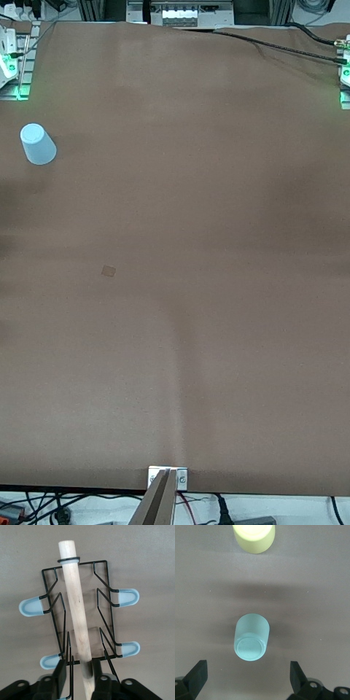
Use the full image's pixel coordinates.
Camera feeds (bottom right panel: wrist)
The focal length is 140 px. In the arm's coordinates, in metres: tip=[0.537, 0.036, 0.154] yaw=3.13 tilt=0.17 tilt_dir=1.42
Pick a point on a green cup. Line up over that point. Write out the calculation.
Green cup: pixel (251, 637)
Going straight down, the gripper lands at: (253, 635)
Error right in the image ≈ -0.005 m
Error up in the image ≈ -0.003 m
Image right, in the arm's axes = (cos(yaw), sin(yaw)) = (cos(3.13), sin(3.13)) = (-1.000, 0.012)
Image up, in the arm's axes = (-sin(yaw), cos(yaw)) = (-0.012, -1.000)
Move = error right · image right + error up · image up = -0.005 · (-1.000, 0.012) + (-0.003) · (-0.012, -1.000) = (0.005, 0.003) m
Target = tip + move = (0.537, 0.036) + (0.005, 0.003) = (0.542, 0.039) m
Distance to move = √(0.005² + 0.003²) = 0.006 m
Lined up already (within 0.02 m)? 0.006 < 0.02, so yes
